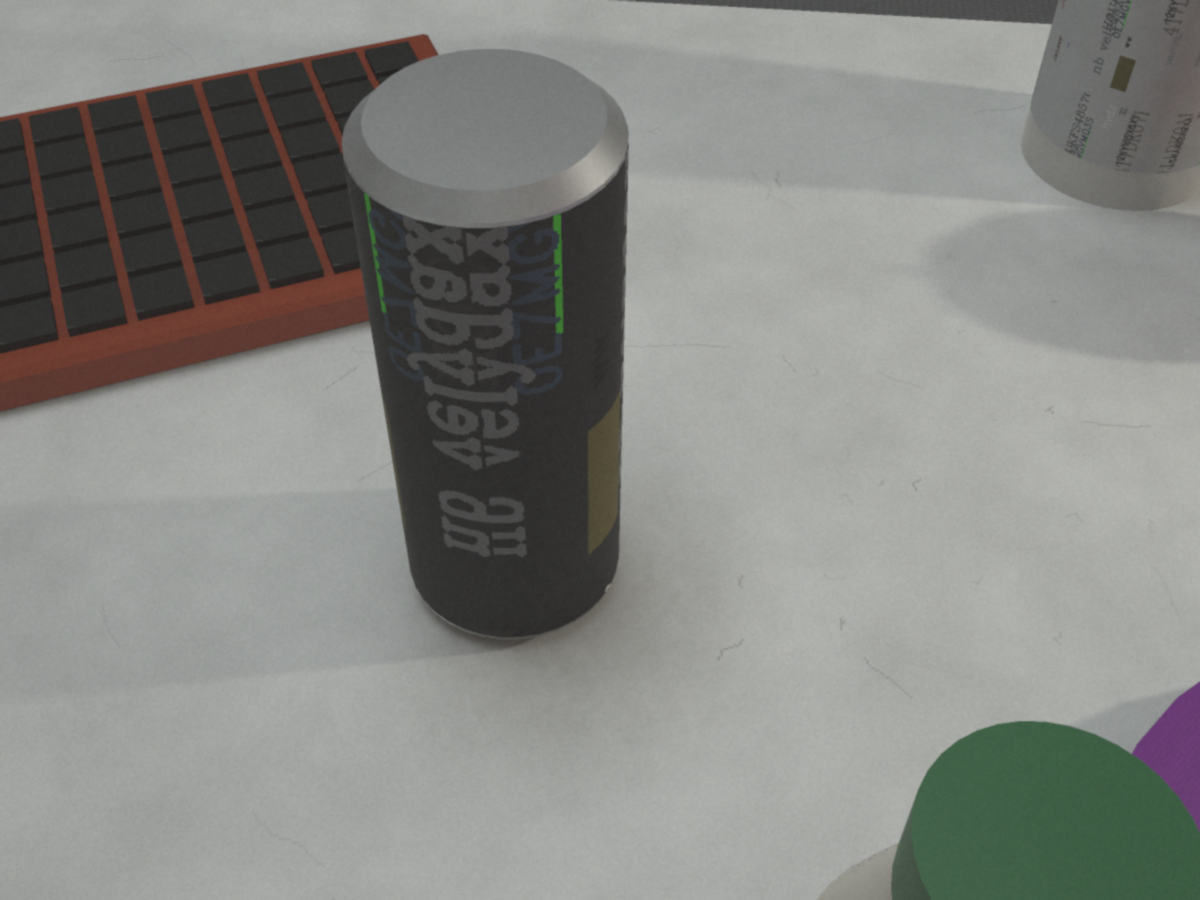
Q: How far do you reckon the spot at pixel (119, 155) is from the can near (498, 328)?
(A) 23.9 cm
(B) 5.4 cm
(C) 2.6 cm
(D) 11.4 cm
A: A
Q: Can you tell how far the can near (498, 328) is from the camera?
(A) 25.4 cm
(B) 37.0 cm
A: A
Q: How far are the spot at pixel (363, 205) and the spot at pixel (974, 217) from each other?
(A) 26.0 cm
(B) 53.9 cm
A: A
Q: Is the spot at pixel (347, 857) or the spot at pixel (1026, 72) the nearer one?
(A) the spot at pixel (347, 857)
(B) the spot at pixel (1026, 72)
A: A
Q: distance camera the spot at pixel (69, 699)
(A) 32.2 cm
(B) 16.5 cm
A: A
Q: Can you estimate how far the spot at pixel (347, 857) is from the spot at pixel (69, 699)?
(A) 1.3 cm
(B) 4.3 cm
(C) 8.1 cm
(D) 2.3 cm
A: C
